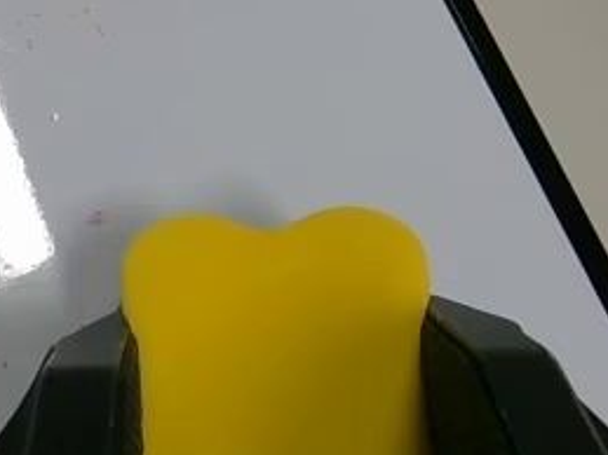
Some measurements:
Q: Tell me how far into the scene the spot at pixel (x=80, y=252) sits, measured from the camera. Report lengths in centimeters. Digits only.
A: 12.0
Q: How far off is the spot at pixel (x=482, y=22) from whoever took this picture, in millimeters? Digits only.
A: 142
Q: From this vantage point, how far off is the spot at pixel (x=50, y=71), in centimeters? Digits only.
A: 12.8
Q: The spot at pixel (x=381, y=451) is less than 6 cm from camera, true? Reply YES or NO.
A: NO
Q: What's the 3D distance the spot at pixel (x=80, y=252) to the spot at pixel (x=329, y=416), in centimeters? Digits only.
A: 4.8
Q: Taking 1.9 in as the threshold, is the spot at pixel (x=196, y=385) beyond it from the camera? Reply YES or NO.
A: YES
